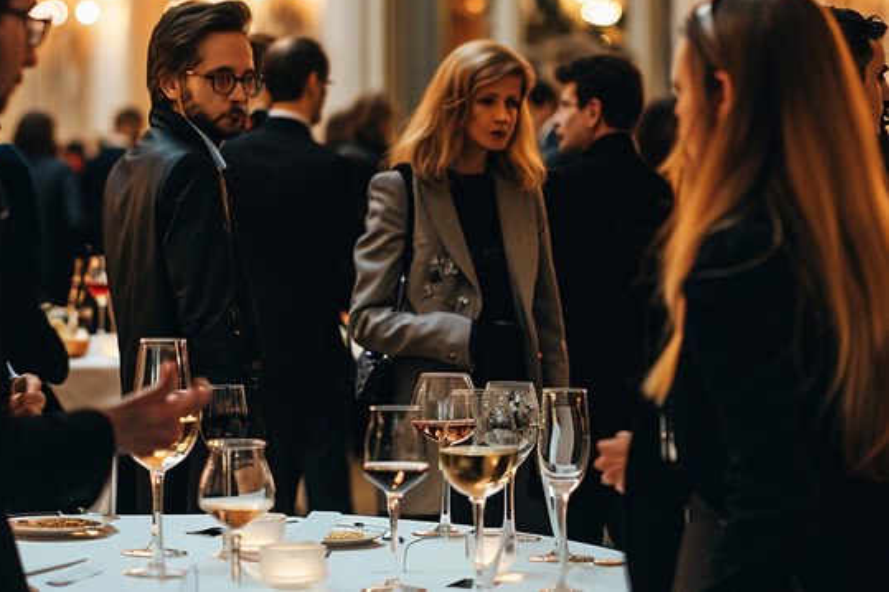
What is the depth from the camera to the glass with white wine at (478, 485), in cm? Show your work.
Edges: (484, 391), (476, 589)
Physical span parallel to the image plane: about 29.4 cm
Apparent span = sqrt((484 - 476)^2 + (589 - 391)^2) = 198 px
Focal length: about 1850 px
Depth = focal length * physical span / apparent span = 1850 * 29.4 / 198 = 274.7 cm
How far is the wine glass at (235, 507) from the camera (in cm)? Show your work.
Edges: (236, 439), (236, 582)
Physical span parallel to the image plane: about 20.5 cm
Apparent span = 582 - 439 = 143 px
Depth = focal length * physical span / apparent span = 1850 * 20.5 / 143 = 265.2 cm
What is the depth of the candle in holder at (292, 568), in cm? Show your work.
Edges: (258, 565), (326, 565)
Physical span parallel to the image plane: about 10.4 cm
Apparent span = 326 - 258 = 68 px
Depth = focal length * physical span / apparent span = 1850 * 10.4 / 68 = 282.9 cm
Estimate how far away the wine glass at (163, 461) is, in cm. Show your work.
Edges: (169, 337), (158, 578)
Physical span parallel to the image plane: about 38.2 cm
Apparent span = sqrt((169 - 158)^2 + (578 - 337)^2) = 241 px
Depth = focal length * physical span / apparent span = 1850 * 38.2 / 241 = 293.2 cm
